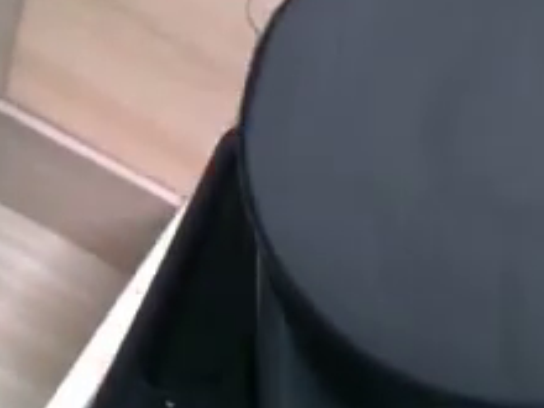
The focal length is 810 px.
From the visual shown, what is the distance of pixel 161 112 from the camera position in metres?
0.836

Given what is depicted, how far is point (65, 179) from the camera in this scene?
3.037 feet

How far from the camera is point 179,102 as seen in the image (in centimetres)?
82.2

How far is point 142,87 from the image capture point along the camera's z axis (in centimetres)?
82.6

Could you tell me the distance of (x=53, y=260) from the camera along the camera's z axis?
3.128ft

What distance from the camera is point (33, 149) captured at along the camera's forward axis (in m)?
0.908

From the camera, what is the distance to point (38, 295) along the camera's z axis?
3.008ft

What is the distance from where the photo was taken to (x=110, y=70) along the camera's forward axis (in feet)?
2.709

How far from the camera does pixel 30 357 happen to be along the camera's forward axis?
2.850ft
